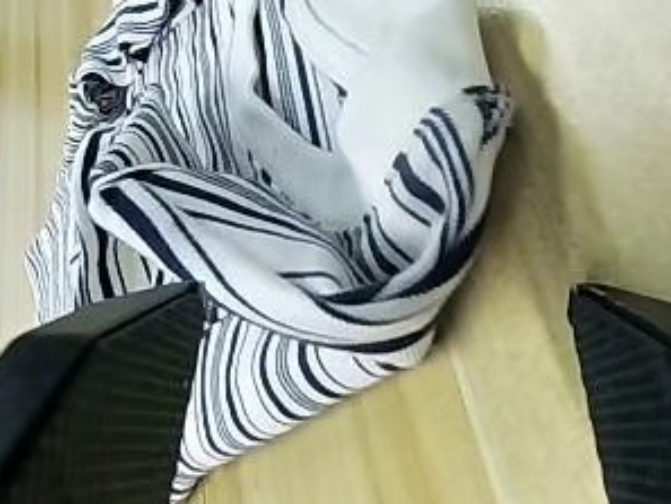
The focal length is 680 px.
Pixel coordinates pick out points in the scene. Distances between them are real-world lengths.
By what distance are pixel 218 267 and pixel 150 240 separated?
0.71 inches

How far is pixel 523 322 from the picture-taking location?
0.362 feet

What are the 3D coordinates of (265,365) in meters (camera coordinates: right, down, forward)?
(-0.016, 0.026, 0.157)

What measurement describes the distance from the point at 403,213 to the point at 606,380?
0.052m

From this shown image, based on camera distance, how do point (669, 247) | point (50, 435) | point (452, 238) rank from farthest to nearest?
point (452, 238)
point (669, 247)
point (50, 435)

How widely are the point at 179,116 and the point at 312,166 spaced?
0.084m

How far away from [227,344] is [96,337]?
99mm

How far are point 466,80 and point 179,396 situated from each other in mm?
69

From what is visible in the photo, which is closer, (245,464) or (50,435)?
(50,435)

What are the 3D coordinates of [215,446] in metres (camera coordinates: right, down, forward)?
(-0.032, 0.053, 0.188)

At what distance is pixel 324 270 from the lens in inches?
5.32

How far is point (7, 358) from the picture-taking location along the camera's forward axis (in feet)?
0.237

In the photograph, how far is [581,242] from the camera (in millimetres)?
102

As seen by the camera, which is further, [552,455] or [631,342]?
[552,455]

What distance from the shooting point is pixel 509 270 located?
0.372 ft

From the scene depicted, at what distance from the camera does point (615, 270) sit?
0.096m

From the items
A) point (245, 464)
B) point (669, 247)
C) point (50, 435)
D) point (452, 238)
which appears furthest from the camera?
point (245, 464)

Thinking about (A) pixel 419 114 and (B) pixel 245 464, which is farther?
(B) pixel 245 464

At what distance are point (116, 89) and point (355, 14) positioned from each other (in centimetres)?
15.7

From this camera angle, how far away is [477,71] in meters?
0.117

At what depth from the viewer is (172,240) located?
0.147 meters

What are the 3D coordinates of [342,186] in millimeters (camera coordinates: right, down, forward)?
(2, -14, 148)

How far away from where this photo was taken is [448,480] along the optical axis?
0.401 ft
